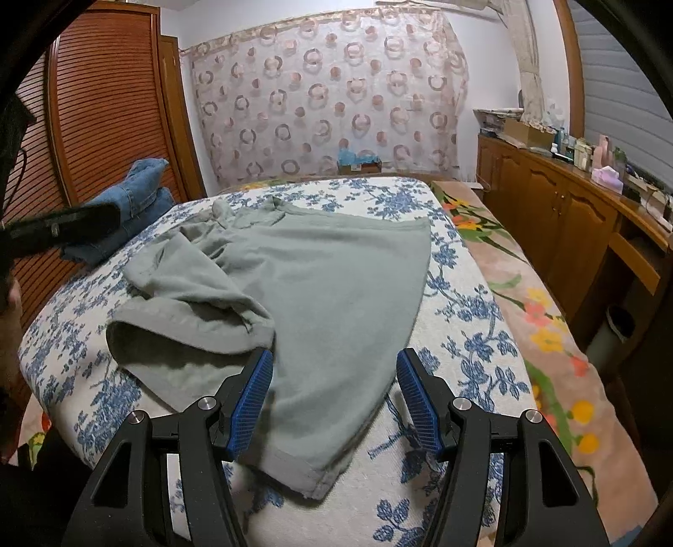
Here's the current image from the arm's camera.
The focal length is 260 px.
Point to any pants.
(337, 286)
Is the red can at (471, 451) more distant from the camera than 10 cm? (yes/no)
not found
